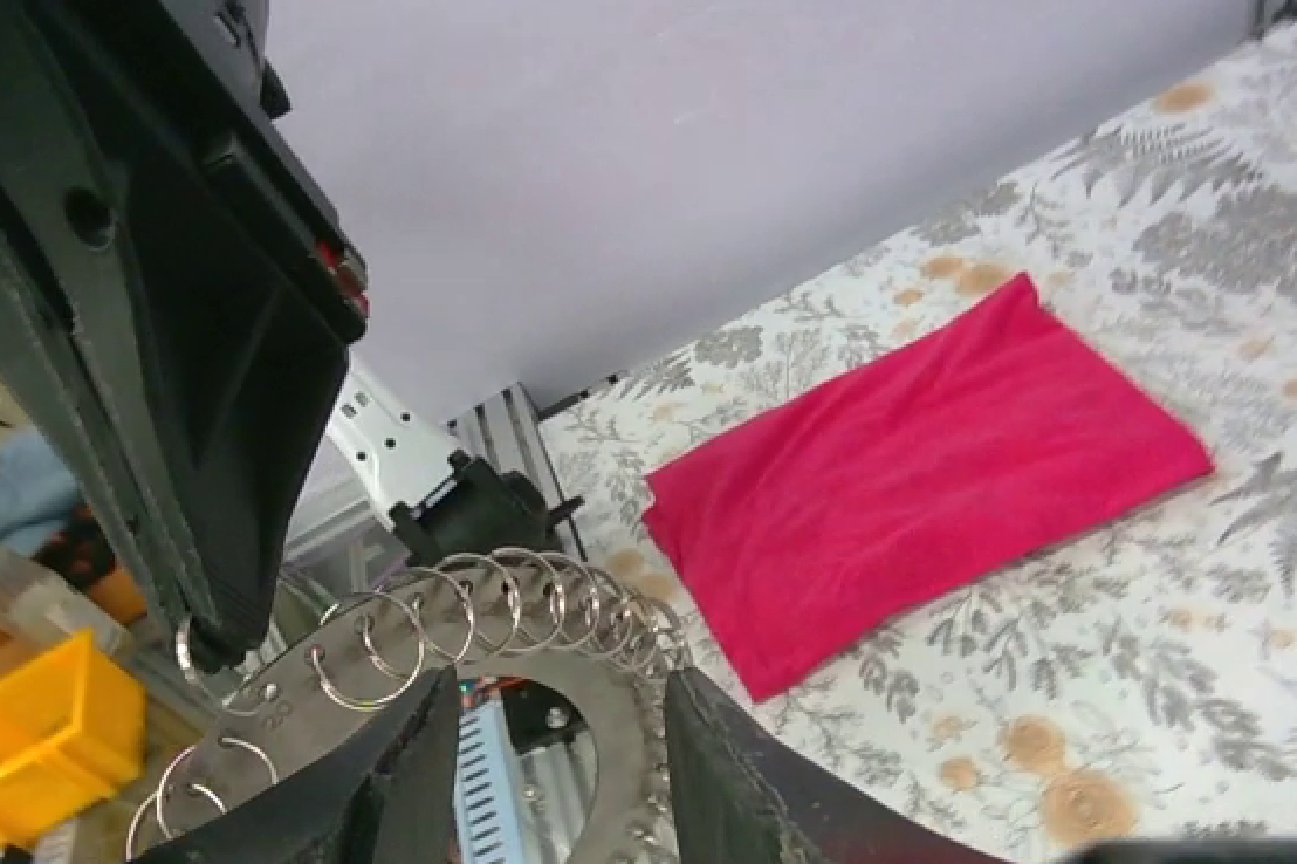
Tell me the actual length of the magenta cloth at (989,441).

29.1 cm

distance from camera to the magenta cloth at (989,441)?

56.3 cm

